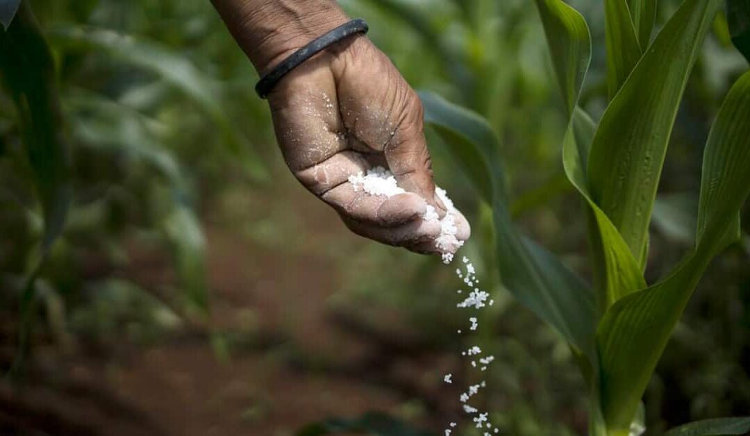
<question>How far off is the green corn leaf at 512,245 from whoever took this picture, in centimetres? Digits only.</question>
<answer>84.2</answer>
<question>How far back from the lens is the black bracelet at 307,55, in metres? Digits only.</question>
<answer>0.730</answer>
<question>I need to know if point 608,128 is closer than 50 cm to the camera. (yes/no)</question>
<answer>No</answer>
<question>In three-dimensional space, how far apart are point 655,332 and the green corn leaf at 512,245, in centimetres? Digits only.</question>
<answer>10.8</answer>
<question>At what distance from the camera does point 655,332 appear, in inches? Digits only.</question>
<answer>31.1</answer>
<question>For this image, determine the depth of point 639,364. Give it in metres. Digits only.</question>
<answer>0.801</answer>
